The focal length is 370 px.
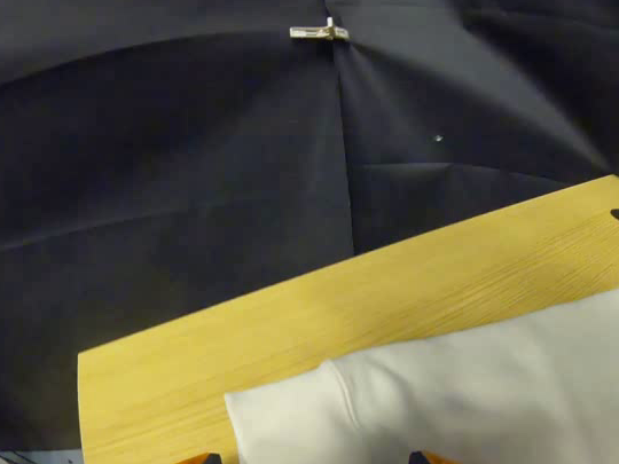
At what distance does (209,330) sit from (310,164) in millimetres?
449

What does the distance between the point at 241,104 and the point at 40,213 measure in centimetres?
38.6

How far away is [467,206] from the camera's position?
576 millimetres

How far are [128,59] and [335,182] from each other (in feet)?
1.385

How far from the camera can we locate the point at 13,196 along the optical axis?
1.528 ft

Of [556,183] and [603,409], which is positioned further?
[556,183]

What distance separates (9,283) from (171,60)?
1.728 ft

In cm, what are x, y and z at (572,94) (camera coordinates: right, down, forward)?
(37.7, -25.7, 40.6)

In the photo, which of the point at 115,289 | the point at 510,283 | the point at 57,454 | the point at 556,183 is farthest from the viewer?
the point at 57,454

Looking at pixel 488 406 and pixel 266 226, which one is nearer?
pixel 488 406

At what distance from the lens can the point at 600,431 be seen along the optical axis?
0.118m

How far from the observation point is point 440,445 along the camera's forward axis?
132 mm

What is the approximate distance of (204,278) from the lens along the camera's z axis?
64.2cm

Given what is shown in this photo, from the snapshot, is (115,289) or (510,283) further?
(115,289)

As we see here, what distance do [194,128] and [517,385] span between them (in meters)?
0.557

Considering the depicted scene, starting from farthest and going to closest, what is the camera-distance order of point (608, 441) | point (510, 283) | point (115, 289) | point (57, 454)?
point (57, 454) → point (115, 289) → point (510, 283) → point (608, 441)

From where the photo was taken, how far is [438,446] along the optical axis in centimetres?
13.1

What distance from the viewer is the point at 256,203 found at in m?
0.618

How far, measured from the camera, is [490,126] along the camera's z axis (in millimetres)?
515

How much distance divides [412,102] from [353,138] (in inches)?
4.76

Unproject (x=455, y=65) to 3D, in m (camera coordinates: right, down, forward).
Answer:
(0.223, -0.312, 0.498)

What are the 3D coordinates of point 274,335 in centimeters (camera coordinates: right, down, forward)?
(-2.2, 7.1, 21.3)

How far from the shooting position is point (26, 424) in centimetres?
63.9
